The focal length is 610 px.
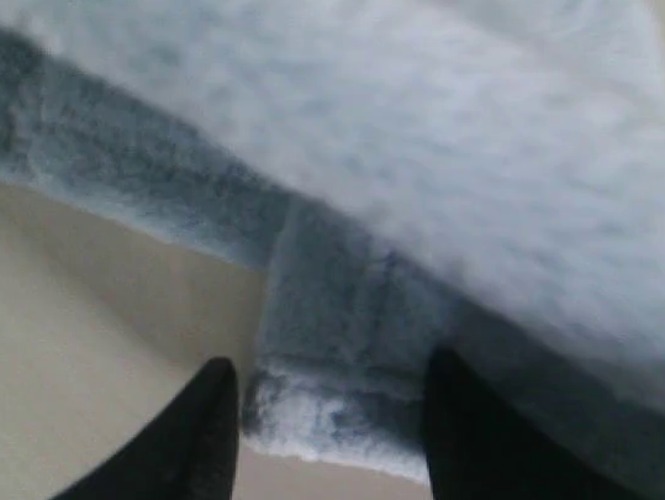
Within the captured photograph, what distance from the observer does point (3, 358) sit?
0.446 ft

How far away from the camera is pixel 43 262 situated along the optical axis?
5.38 inches

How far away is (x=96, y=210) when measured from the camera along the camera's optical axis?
0.438 ft

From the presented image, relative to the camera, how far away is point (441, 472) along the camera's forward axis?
0.359ft

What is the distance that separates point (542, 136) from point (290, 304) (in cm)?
6.0

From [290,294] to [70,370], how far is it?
5.3cm

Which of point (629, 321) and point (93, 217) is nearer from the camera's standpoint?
point (629, 321)

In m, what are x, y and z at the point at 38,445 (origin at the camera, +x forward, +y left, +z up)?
(0.134, 0.064, -0.042)

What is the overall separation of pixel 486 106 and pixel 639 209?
3.6 centimetres

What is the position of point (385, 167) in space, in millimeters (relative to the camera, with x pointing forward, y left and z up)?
(120, -11, 16)

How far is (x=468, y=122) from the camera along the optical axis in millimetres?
120

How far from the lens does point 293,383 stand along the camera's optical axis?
4.69 inches

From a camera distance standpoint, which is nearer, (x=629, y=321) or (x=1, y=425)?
(x=629, y=321)

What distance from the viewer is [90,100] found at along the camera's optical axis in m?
0.13

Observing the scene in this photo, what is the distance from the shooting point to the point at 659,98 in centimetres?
12.8

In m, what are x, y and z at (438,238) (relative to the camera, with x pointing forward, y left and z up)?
(0.120, -0.021, 0.002)

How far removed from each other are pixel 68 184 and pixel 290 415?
0.224ft

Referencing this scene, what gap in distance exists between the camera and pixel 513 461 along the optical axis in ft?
0.27

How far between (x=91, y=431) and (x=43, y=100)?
7.2cm

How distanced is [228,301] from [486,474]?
0.07 m
